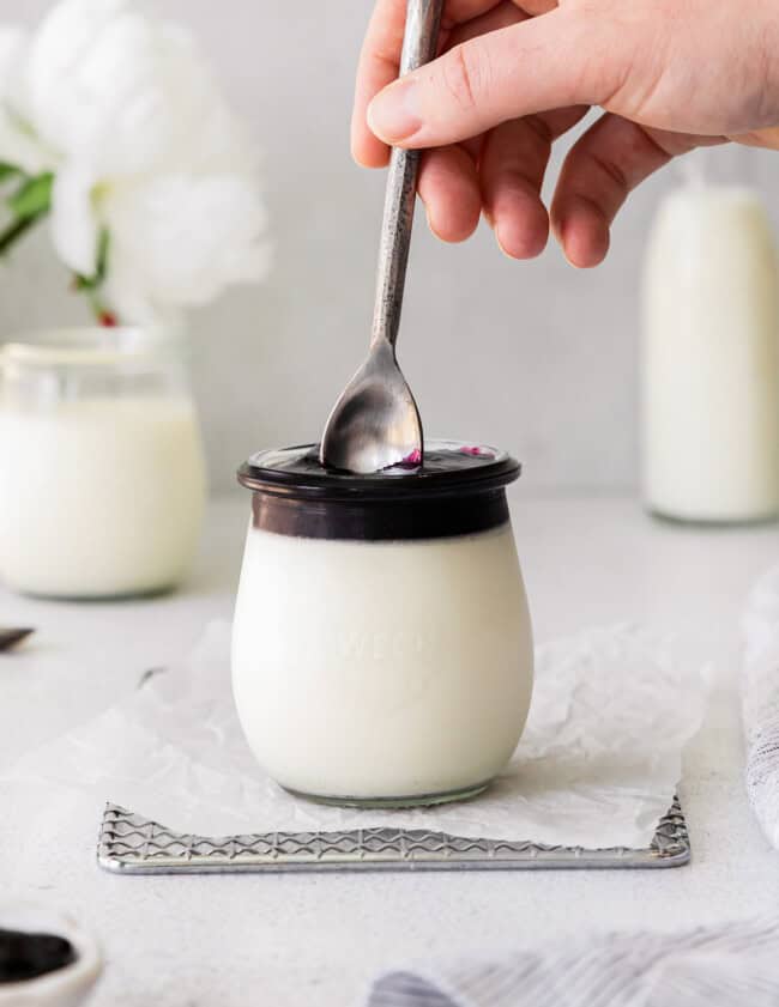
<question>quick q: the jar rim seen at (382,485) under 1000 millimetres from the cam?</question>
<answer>yes</answer>
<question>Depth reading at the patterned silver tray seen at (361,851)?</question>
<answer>about 523 millimetres</answer>
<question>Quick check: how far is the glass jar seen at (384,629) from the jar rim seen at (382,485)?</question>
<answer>about 33 millimetres</answer>
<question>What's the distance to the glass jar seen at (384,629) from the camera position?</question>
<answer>about 532 millimetres</answer>
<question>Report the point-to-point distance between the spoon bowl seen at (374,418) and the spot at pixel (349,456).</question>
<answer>about 12 millimetres</answer>
